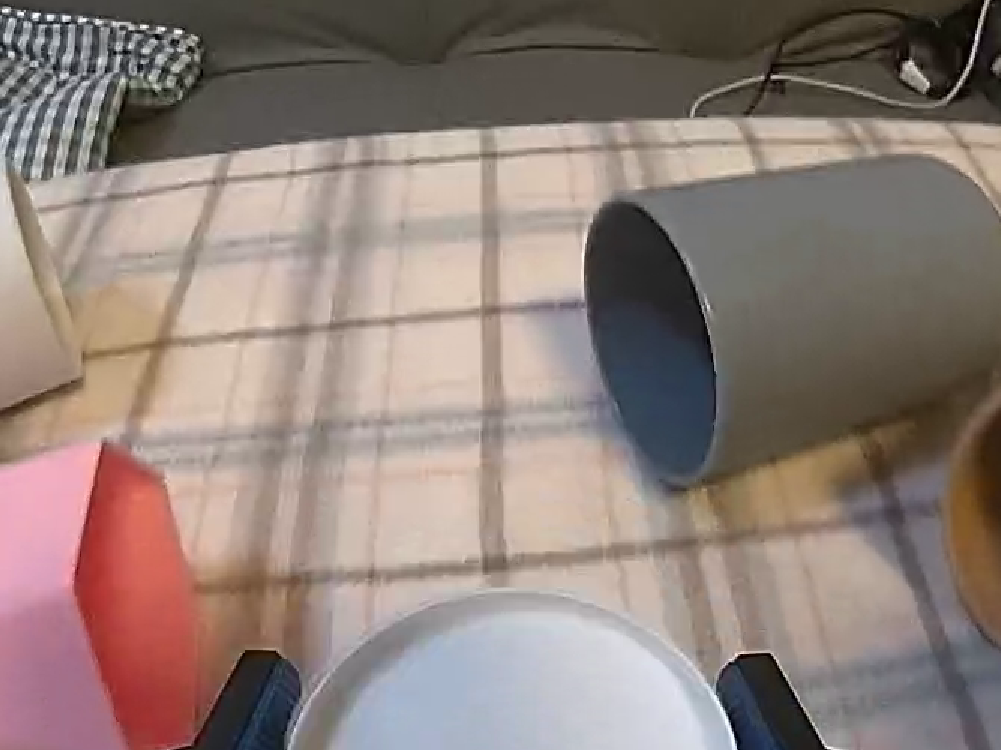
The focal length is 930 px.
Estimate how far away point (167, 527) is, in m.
0.19
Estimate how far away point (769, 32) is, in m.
0.83
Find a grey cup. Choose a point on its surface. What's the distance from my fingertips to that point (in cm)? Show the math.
Where the fingertips would meet: pixel (504, 678), depth ≈ 13.1 cm
Grey cup: pixel (776, 314), depth ≈ 18.7 cm
Ahead = object depth - fingertip depth = 18.7 - 13.1 = 5.6 cm
Right of the fingertips ≈ 5.7 cm
Down from the fingertips ≈ -6.1 cm
Distance = √(ahead² + right² + down²) = √(5.6² + 5.7² + (-6.1)²) = 10.1 cm
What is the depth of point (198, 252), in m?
0.30
